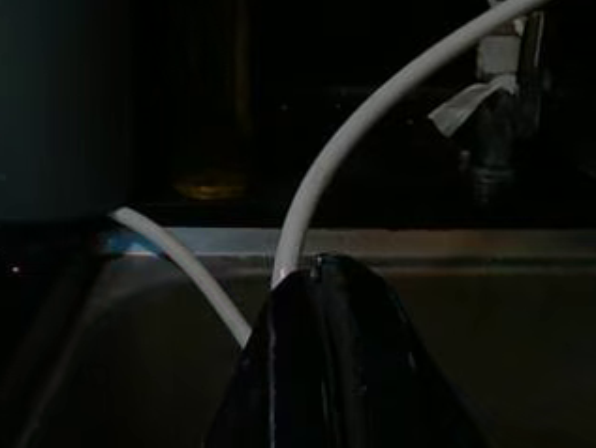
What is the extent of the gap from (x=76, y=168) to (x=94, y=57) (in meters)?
0.066

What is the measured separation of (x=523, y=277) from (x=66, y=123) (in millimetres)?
292

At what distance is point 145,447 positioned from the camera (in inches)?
17.79

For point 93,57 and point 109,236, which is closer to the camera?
point 93,57

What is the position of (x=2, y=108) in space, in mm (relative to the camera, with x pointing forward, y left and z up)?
(413, 166, 65)

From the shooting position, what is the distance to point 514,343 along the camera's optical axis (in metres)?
0.494

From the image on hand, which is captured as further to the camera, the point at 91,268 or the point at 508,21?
the point at 91,268

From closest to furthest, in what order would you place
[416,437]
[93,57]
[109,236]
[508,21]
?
[416,437] → [508,21] → [93,57] → [109,236]

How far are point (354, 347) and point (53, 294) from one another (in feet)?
1.146

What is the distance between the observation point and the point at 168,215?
1.580 ft

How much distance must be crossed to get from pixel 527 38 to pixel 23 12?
28.5 centimetres

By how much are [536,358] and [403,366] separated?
454 millimetres

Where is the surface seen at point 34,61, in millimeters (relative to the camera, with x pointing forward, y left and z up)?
(404, 145, 90)

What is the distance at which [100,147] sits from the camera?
443mm

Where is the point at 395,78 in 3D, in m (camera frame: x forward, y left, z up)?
(0.363, -0.046, 0.071)

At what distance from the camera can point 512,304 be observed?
48.5cm

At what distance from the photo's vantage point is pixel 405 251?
1.580 feet

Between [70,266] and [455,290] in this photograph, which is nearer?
[70,266]

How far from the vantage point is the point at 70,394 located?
0.373 m

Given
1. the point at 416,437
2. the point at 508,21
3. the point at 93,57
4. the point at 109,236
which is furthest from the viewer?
the point at 109,236

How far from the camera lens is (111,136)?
1.466ft

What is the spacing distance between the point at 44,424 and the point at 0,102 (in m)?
0.181

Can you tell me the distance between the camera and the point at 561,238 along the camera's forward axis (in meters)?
0.491
